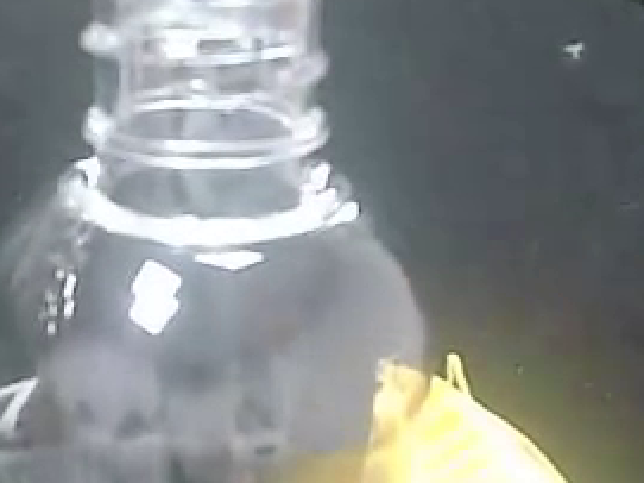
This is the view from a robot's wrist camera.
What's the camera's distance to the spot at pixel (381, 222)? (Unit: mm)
It's 314 mm away.

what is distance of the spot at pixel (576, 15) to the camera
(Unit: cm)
Maybe 43.0 cm.

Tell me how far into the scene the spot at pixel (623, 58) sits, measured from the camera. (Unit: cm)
I'd estimate 41.9 cm.

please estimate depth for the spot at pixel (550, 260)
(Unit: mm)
326 mm or so.

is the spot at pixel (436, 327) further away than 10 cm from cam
Yep.

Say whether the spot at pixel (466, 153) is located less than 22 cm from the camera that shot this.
Nope.

